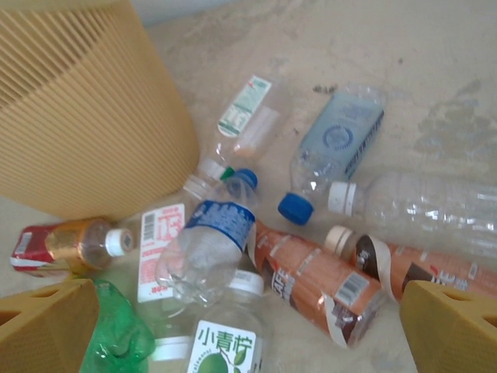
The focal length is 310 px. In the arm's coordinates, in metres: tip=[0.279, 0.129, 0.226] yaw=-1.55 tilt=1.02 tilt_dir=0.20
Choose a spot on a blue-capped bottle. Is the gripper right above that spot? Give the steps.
Blue-capped bottle: pixel (197, 264)
Where the gripper would land: (316, 339)
Gap right in the picture ~ -0.075 m
Gap up in the picture ~ 0.048 m
Picture right, in the arm's axes = (cos(yaw), sin(yaw)) = (cos(-1.55), sin(-1.55)) = (0.021, -1.000)
Picture up, in the arm's axes = (-sin(yaw), cos(yaw)) = (1.000, 0.021)
Move = gap right * picture right + gap up * picture up = -0.075 * (0.021, -1.000) + 0.048 * (1.000, 0.021) = (0.046, 0.076) m
Target = tip + move = (0.279, 0.129) + (0.046, 0.076) = (0.325, 0.205) m
Distance to move = sqrt(0.046**2 + 0.076**2) = 0.089 m
Lined up (within 0.02 m)? 0.089 >= 0.02, so no
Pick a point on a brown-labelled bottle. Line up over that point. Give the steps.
Brown-labelled bottle: pixel (338, 298)
Where the gripper would land: (316, 339)
Gap right in the picture ~ 0.024 m
Gap up in the picture ~ 0.022 m
Picture right, in the arm's axes = (cos(yaw), sin(yaw)) = (cos(-1.55), sin(-1.55)) = (0.021, -1.000)
Picture up, in the arm's axes = (-sin(yaw), cos(yaw)) = (1.000, 0.021)
Move = gap right * picture right + gap up * picture up = 0.024 * (0.021, -1.000) + 0.022 * (1.000, 0.021) = (0.023, -0.024) m
Target = tip + move = (0.279, 0.129) + (0.023, -0.024) = (0.302, 0.105) m
Distance to move = sqrt(0.023**2 + (-0.024)**2) = 0.033 m
Lined up to begin with (within 0.02 m)? 0.033 >= 0.02, so no
